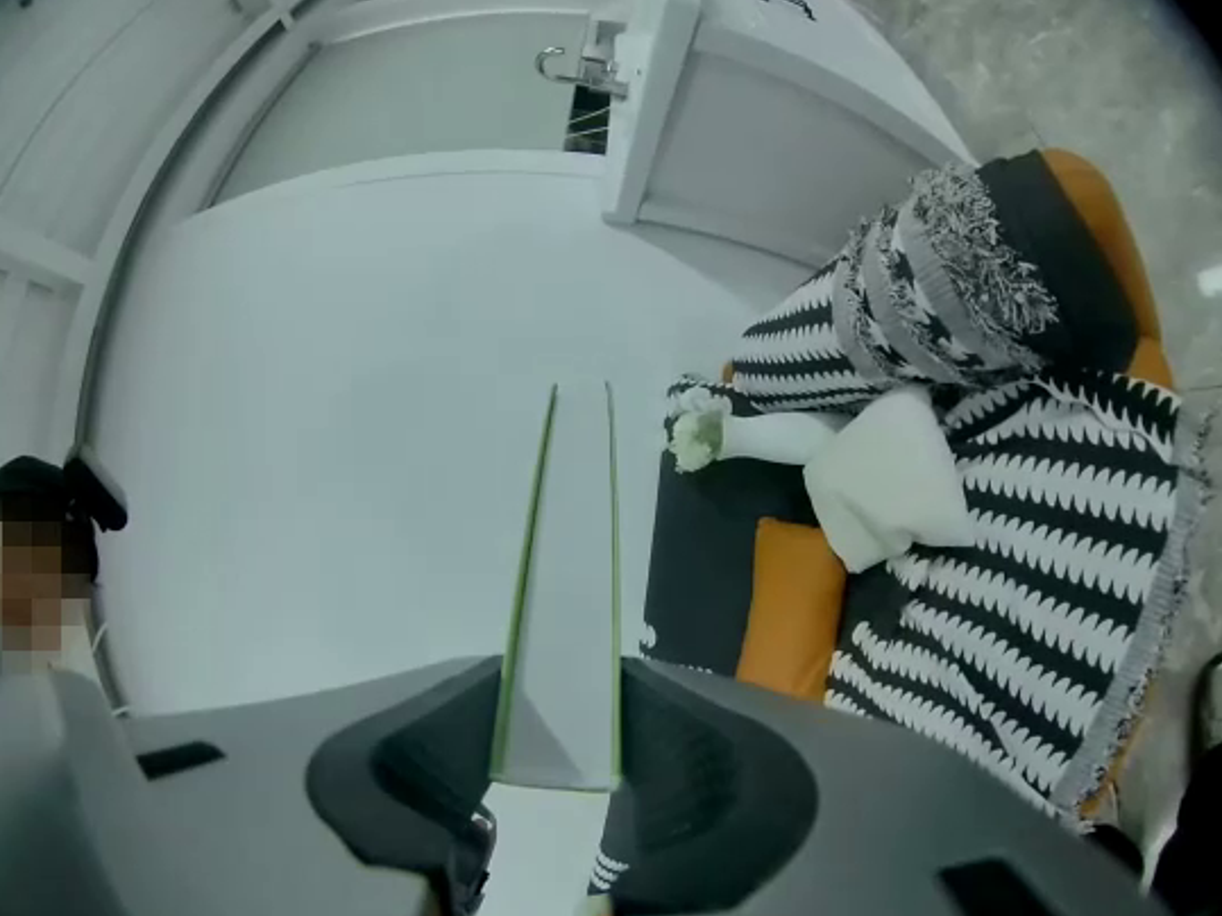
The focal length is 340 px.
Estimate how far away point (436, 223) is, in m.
0.643
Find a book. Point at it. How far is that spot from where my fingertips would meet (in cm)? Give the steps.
Where the fingertips would meet: at (551, 658), depth ≈ 10.7 cm
Book: at (563, 604), depth ≈ 11.6 cm
Ahead = object depth - fingertip depth = 11.6 - 10.7 = 0.9 cm
Right of the fingertips ≈ 0.4 cm
Down from the fingertips ≈ -1.6 cm
Total distance = √(ahead² + right² + down²) = √(0.9² + 0.4² + (-1.6)²) = 1.9 cm
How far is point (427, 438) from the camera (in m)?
0.665
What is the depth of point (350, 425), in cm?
65.6
